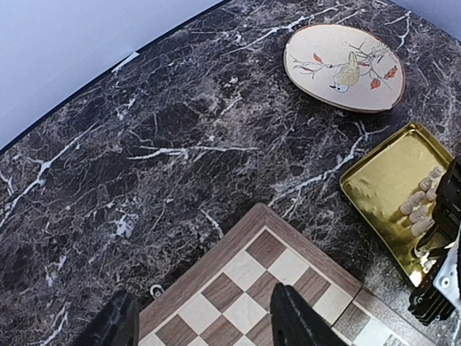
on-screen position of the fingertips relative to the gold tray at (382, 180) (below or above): below
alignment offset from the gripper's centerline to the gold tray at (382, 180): right 22 cm, down 9 cm
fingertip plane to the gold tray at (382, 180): 22 cm
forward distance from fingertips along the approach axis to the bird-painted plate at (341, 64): 38 cm
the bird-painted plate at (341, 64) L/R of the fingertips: right
